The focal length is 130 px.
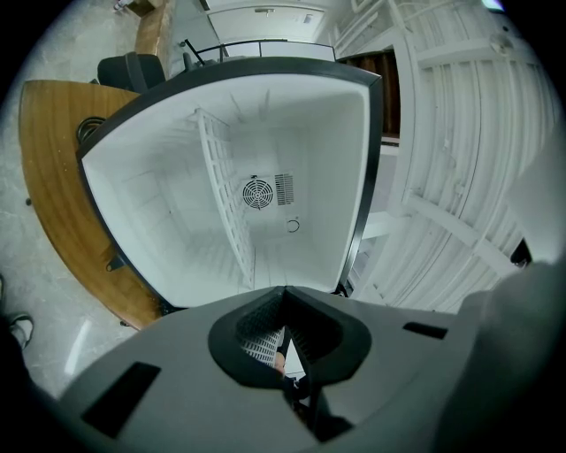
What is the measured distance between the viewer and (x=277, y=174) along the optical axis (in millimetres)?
333

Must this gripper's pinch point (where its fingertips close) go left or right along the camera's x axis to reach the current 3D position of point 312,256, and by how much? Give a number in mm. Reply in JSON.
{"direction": "right", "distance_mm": 75}

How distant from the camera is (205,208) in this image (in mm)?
353

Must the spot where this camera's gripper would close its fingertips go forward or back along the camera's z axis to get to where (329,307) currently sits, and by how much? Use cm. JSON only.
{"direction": "back", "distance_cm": 4.1}

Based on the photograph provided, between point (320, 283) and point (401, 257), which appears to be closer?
point (320, 283)

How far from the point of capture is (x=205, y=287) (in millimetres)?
311

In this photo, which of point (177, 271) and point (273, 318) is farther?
point (177, 271)

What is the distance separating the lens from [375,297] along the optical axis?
6.966 feet

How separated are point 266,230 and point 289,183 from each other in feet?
0.540

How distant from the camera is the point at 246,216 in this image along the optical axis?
15.22 inches

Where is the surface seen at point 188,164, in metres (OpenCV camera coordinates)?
(-0.243, -0.154, 0.281)

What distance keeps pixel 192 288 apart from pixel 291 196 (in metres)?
0.374

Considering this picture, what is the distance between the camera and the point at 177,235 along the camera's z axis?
1.078 feet

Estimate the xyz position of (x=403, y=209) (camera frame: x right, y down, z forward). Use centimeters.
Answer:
(146.6, -18.9, 131.2)

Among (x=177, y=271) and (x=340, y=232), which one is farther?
(x=177, y=271)

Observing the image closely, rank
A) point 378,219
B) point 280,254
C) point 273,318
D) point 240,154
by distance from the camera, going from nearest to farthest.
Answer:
1. point 273,318
2. point 240,154
3. point 280,254
4. point 378,219

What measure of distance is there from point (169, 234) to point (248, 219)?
0.227m

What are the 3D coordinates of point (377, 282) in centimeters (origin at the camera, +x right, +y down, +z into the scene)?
(177.1, 110.7, 212.6)

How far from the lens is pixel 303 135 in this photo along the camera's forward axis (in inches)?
11.30

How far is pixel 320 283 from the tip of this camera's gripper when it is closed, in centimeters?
23.2

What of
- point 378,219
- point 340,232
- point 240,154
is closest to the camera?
point 340,232

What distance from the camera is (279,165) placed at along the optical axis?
0.322 meters

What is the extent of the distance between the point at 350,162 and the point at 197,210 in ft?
1.294

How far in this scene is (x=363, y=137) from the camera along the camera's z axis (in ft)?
0.404

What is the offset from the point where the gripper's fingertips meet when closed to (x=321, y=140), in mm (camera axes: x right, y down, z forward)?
(62, -212, 111)

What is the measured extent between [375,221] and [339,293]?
4.767 feet

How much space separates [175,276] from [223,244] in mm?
181
